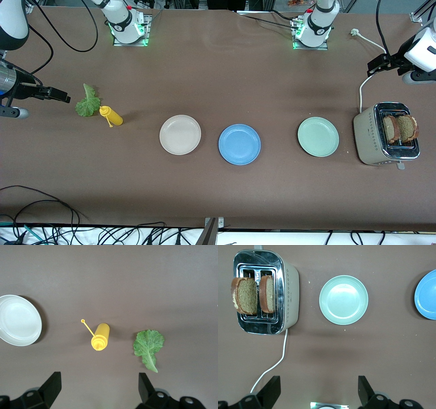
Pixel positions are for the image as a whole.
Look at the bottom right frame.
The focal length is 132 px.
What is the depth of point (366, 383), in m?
0.129
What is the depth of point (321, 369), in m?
0.632
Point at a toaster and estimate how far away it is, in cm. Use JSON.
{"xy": [290, 296], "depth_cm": 44.1}
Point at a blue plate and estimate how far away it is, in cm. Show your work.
Pixel: (427, 296)
Edge pixels: (424, 275), (424, 317)
Span in pixels = 317 - 275 = 42 px
True span ≈ 16.2 cm
Depth = focal length * true span / span in pixels = 132 * 16.2 / 42 = 50.9 cm
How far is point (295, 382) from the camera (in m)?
0.655
